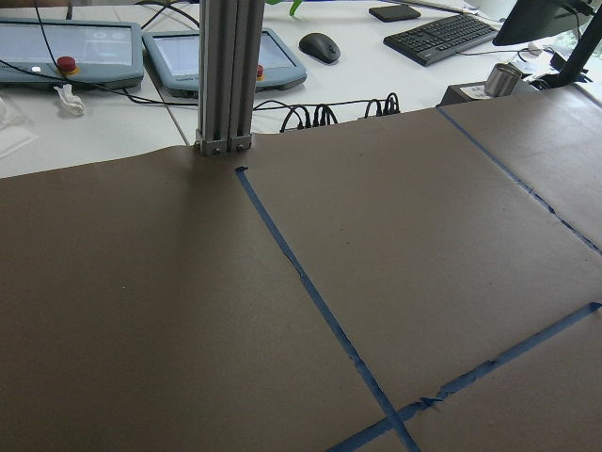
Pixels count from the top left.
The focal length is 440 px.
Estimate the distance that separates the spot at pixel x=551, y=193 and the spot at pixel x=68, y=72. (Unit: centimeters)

About 81.9 centimeters apart.

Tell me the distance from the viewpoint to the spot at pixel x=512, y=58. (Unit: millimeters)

1259 millimeters, roughly.

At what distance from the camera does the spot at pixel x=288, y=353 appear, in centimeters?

Roughly 40.2 centimeters.

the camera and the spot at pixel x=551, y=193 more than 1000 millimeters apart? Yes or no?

No.

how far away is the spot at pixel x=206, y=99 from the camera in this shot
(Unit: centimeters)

Around 50.3 centimeters.

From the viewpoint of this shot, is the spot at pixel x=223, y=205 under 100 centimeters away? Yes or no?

Yes.

